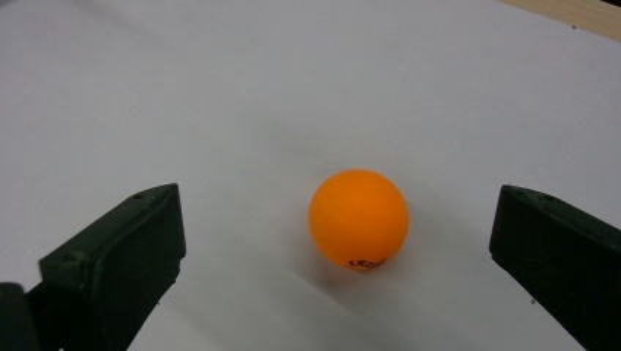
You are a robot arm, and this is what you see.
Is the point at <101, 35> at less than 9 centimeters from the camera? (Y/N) N
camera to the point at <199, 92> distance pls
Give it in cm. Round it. Somewhere near 19 centimeters.
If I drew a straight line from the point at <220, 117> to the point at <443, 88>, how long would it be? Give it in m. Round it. Around 0.13 meters.
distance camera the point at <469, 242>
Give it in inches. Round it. Looks like 6 inches.
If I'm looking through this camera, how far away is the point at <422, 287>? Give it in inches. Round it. I'd estimate 5 inches.
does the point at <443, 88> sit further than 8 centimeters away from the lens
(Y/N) Y
